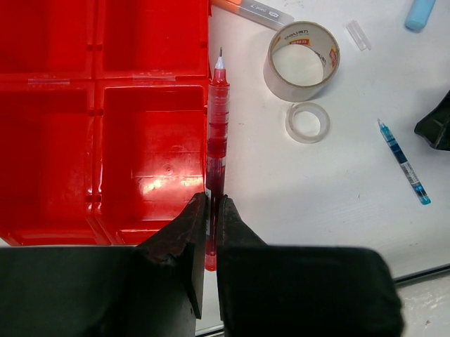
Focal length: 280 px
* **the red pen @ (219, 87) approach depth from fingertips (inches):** 0.6
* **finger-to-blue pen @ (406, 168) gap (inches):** 12.3
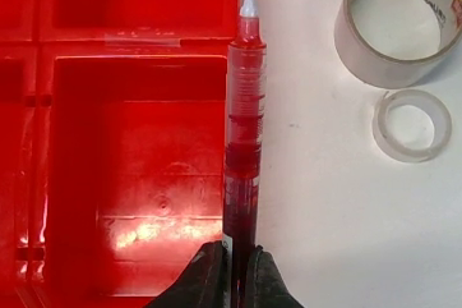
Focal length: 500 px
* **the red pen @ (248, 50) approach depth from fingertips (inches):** 0.6
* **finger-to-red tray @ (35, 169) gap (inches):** 7.4
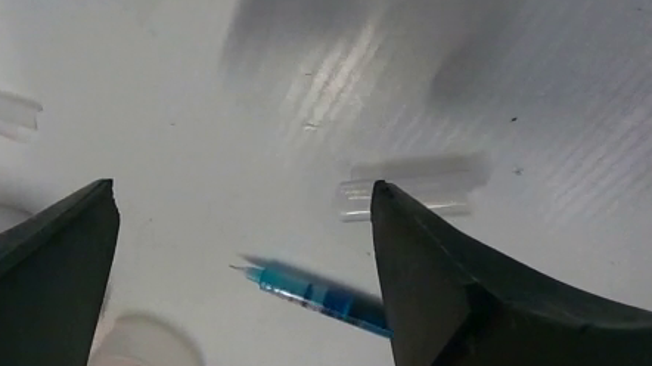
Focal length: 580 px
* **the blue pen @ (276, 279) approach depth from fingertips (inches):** 0.6
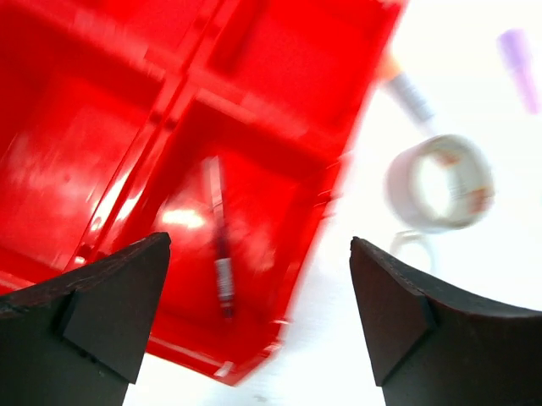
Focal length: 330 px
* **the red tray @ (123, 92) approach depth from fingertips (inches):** 5.7
